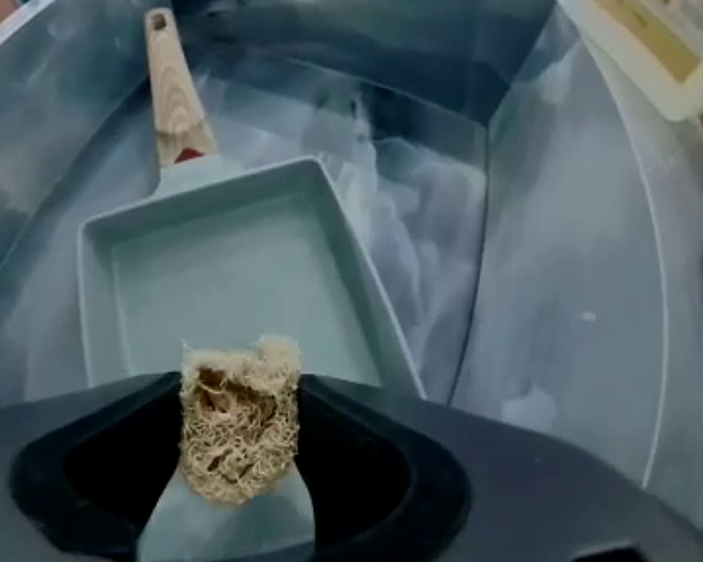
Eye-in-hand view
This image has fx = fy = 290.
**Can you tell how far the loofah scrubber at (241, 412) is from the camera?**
Somewhere near 8.6 centimeters.

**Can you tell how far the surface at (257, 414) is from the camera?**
Somewhere near 8.8 centimeters.

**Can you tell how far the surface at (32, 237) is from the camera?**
Somewhere near 13.9 centimeters.

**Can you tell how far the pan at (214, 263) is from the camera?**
Somewhere near 17.4 centimeters.

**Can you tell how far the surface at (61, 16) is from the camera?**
Somewhere near 8.6 centimeters.

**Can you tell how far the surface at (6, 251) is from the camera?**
Somewhere near 12.5 centimeters.

